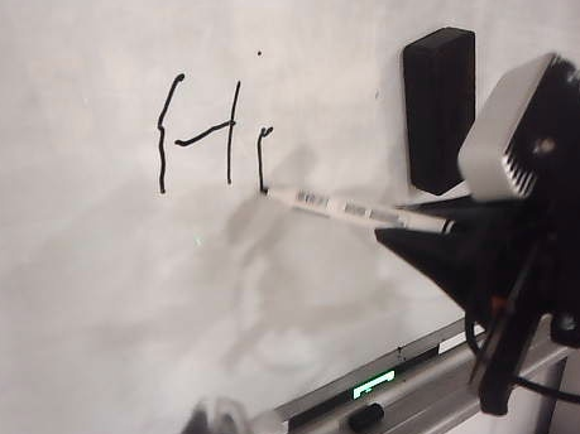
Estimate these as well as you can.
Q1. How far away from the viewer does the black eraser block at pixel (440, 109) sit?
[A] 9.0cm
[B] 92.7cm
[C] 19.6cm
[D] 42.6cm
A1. D

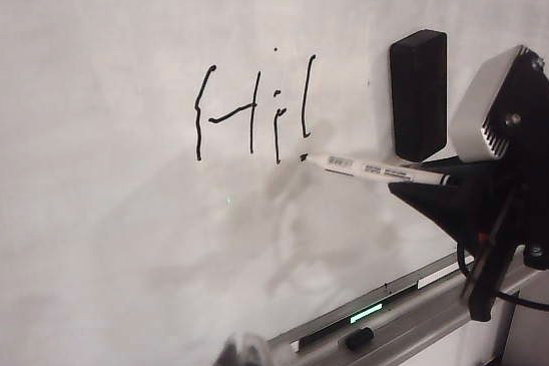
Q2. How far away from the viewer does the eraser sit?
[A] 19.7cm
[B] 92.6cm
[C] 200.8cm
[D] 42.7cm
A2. D

